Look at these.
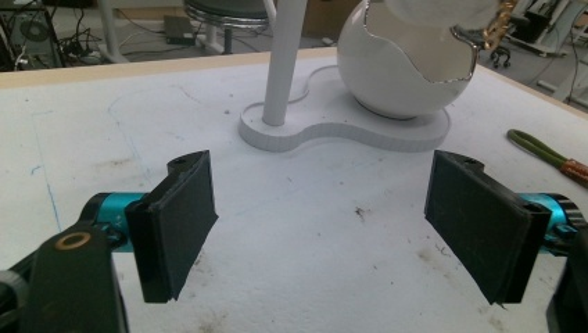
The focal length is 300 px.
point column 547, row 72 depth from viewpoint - 309.4 centimeters
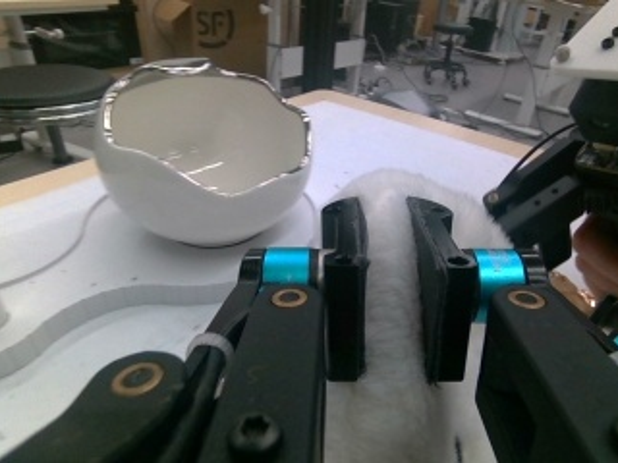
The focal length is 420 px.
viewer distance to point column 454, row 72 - 349.2 centimeters
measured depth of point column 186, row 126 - 31.9 centimeters
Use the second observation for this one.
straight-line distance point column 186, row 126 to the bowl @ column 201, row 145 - 2.1 centimeters
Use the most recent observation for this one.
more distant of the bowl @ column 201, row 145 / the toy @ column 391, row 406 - The bowl
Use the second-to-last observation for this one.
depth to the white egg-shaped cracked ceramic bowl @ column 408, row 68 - 25.5 centimeters
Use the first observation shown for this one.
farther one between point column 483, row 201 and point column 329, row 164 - Point column 329, row 164
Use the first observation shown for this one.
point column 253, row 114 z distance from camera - 27.4 centimeters
